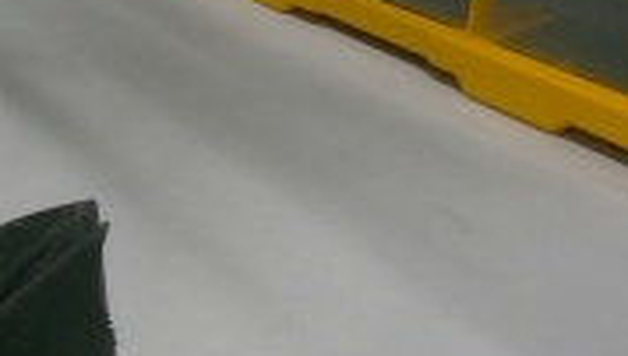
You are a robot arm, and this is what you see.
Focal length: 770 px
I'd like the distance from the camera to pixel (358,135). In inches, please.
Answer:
~12.9 in
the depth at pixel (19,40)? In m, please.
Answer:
~0.404 m
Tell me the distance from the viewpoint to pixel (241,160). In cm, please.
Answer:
~30.7 cm
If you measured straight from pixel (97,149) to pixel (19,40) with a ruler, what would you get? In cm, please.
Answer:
~13.0 cm
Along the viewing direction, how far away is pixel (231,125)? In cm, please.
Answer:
~33.2 cm
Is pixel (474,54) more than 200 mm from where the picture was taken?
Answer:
yes
